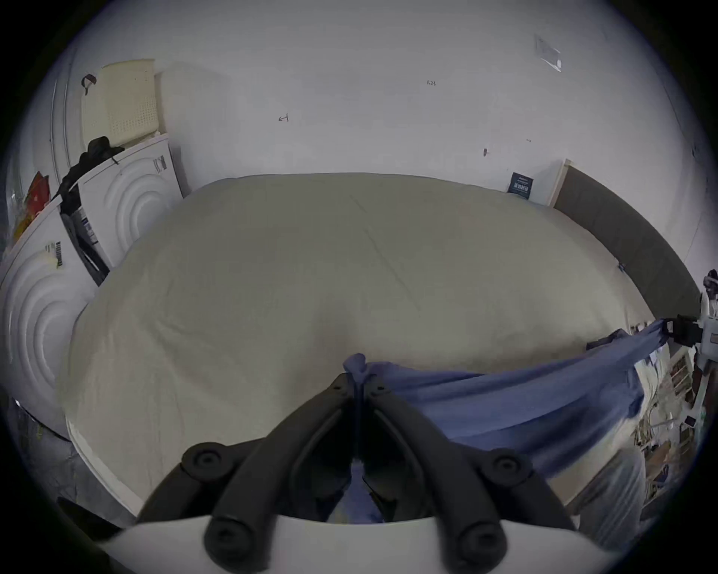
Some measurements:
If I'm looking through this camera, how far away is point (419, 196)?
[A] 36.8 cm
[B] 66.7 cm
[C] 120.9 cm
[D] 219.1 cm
B
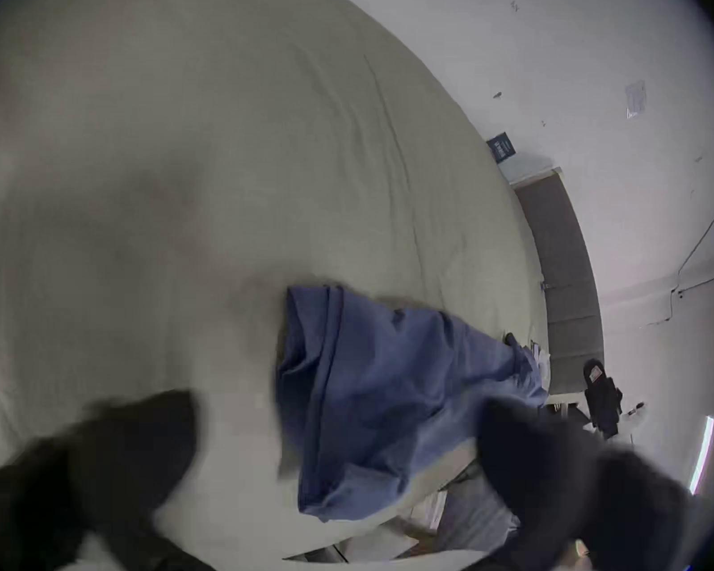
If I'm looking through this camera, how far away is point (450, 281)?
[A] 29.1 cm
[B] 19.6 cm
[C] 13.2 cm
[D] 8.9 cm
A
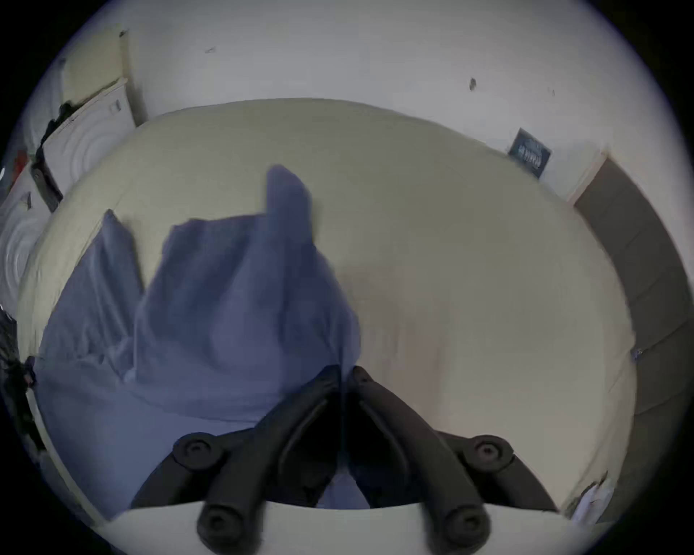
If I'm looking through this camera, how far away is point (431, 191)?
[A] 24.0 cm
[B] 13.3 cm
A
